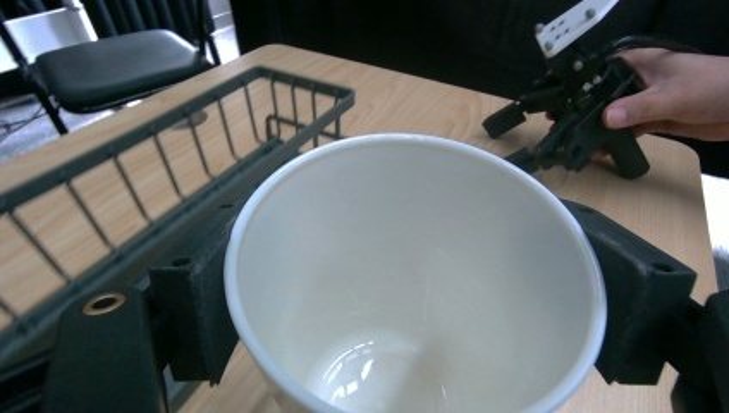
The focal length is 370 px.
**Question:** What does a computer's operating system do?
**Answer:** It manages the computer's hardware and lets other programs run on it.

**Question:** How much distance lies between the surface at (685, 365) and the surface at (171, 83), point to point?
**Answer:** 112.3 cm.

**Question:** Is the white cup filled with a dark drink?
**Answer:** No, it looks empty.

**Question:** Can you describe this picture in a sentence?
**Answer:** A black gripper holds a white cup over a wooden table with a dark wire basket on the left, while a hand holds another black gripper on the far side.

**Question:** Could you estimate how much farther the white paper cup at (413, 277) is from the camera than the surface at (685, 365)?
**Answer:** 5.4 cm.

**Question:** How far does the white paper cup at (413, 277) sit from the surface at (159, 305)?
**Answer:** 7.3 cm.

